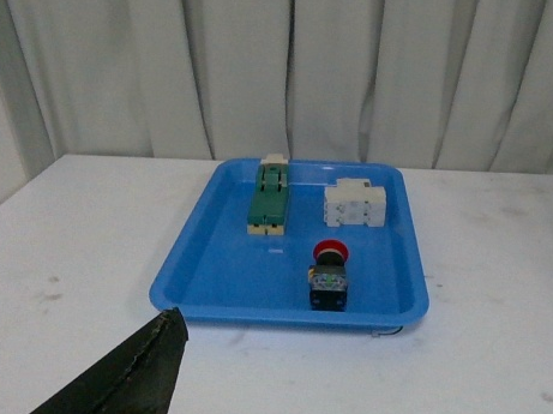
Prompt: How far would the fingers have to move in a straight line to touch the blue tray at (233, 265), in cm?
Response: 45.0 centimeters.

Prompt: The gripper needs to line up with the button at (330, 274); what side-to-side move does that take, in cm?
Response: 0.5 centimeters to the left.

Prompt: How far ahead of your fingertips is the button at (330, 274), counting only the way the gripper faces, in cm?
Response: 30.4 centimeters.

